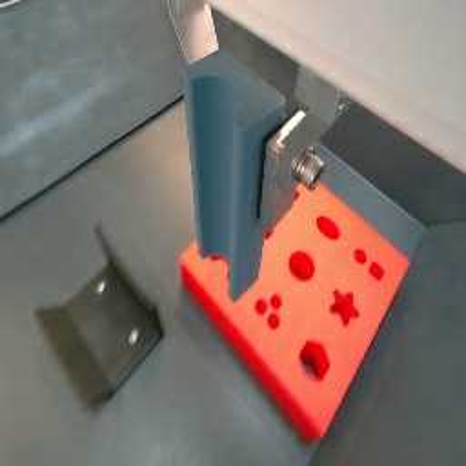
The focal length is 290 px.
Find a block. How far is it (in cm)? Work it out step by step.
Pixel: (328, 283)
Edges: (238, 354), (384, 240)
Span in pixels = √((384 - 238)² + (354 - 240)²) = 185 px
Real span ≈ 24.5 cm
Depth = focal length × real span / span in pixels = 290 × 24.5 / 185 = 38.4 cm
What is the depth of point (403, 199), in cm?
50.0
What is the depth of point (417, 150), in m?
0.458
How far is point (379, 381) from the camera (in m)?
0.341
